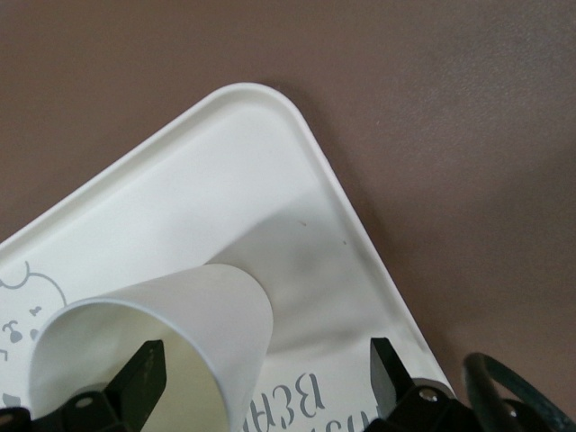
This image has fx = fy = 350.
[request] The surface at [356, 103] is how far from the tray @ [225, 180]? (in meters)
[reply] The vector from the tray @ [225, 180] to the surface at [356, 103] has a length of 0.076 meters.
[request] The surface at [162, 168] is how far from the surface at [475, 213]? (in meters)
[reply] The vector from the surface at [475, 213] to the surface at [162, 168] has a length of 0.160 meters.
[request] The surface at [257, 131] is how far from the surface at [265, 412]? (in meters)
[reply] The vector from the surface at [265, 412] to the surface at [257, 131] has a length of 0.153 meters.
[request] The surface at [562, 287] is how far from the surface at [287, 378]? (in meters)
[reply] The vector from the surface at [287, 378] to the surface at [562, 287] has a length of 0.140 meters.
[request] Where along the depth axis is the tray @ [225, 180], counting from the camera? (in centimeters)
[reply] The camera is separated from the tray @ [225, 180] by 18.3 centimeters.
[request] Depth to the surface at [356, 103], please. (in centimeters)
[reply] The surface at [356, 103] has a depth from the camera of 16.6 centimeters.
